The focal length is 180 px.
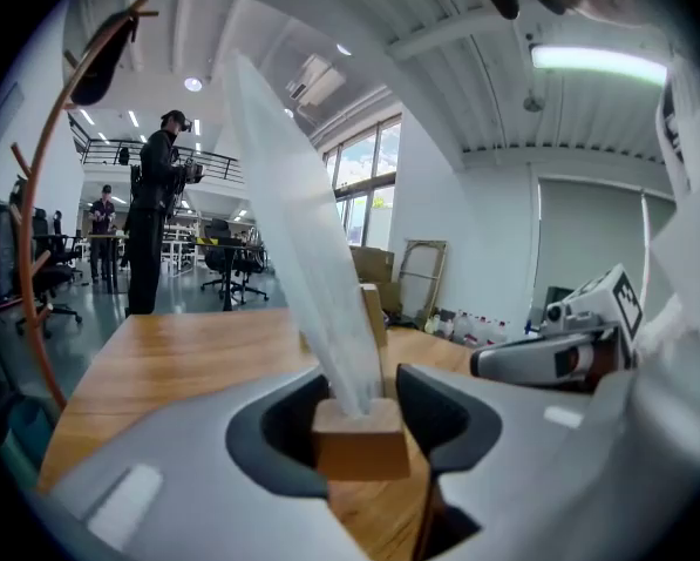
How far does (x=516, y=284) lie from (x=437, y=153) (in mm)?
2396

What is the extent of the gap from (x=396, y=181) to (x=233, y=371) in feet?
11.801

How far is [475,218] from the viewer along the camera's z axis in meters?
2.066

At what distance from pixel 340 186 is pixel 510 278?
4.514 meters

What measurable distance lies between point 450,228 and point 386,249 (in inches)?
54.19

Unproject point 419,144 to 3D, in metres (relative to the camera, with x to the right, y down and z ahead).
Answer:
(1.252, -2.503, 2.634)

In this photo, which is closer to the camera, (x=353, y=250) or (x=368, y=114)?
(x=353, y=250)

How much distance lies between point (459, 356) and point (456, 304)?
6.944 ft

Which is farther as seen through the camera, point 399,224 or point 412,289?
point 399,224

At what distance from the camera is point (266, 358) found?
38.8 cm

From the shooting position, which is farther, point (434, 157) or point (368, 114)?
point (368, 114)

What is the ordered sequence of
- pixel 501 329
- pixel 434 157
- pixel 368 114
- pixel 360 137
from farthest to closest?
1. pixel 360 137
2. pixel 368 114
3. pixel 434 157
4. pixel 501 329

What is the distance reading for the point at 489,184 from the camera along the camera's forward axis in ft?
6.165

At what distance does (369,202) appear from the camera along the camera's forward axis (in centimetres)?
387.6

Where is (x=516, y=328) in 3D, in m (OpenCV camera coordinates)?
(2.068, 0.606, 1.655)

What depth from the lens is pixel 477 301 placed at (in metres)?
2.045

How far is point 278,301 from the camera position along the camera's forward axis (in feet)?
8.188

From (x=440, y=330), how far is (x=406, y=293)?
2.598 feet

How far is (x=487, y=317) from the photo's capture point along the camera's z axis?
76.38 inches

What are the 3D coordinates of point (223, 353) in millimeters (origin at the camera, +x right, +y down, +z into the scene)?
(-308, 178, 364)

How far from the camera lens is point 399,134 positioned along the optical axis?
323.8 cm

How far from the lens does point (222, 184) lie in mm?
4258

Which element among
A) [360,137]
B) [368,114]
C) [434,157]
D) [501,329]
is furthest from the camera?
[360,137]
